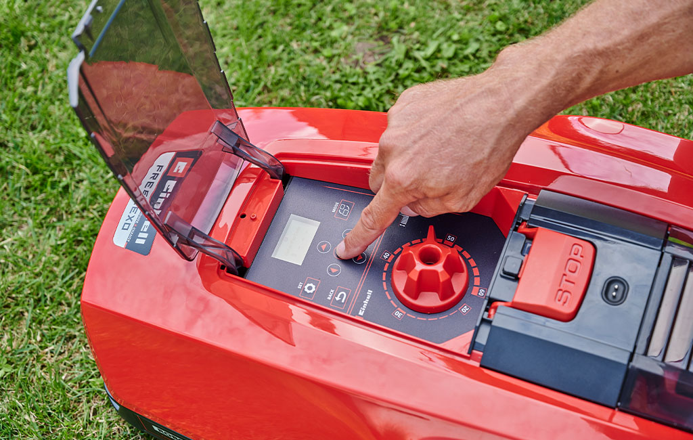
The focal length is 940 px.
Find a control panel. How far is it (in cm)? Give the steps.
Pixel: (387, 271)
Edge pixels: (264, 237), (487, 286)
Apparent span = √((487 − 264)² + (286 − 237)²) = 228 px
Real span ≈ 19.5 cm
Depth = focal length × real span / apparent span = 940 × 19.5 / 228 = 80.4 cm
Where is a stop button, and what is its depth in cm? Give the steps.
Pixel: (553, 274)
Edge pixels: (544, 316), (563, 233)
Apparent span = √((563 − 544)² + (316 − 233)²) = 85 px
Real span ≈ 6.7 cm
Depth = focal length × real span / apparent span = 940 × 6.7 / 85 = 74.1 cm
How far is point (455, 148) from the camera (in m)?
0.721
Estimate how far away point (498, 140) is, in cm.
71.9
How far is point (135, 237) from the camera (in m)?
0.833
